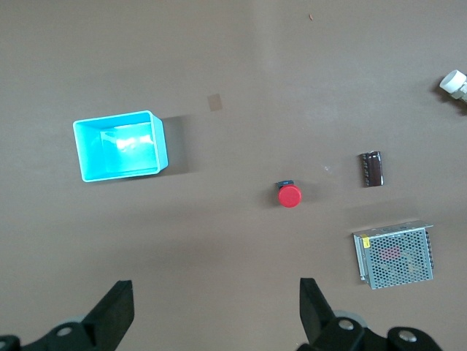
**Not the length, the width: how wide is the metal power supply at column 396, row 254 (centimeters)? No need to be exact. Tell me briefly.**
Around 13 cm across.

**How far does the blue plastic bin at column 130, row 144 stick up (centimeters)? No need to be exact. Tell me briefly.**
I'd say 6 cm.

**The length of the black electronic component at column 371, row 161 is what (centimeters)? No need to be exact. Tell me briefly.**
Roughly 6 cm.

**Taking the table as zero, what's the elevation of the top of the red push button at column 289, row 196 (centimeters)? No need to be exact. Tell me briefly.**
It reaches 8 cm.

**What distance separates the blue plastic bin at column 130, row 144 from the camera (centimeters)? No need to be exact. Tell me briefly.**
It's roughly 56 cm from the lens.

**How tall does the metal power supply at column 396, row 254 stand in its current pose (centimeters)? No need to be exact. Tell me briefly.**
I'd say 4 cm.

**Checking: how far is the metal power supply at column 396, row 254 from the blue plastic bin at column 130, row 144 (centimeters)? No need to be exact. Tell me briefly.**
Approximately 54 cm.

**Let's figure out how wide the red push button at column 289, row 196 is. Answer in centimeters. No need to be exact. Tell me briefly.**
Something like 4 cm.

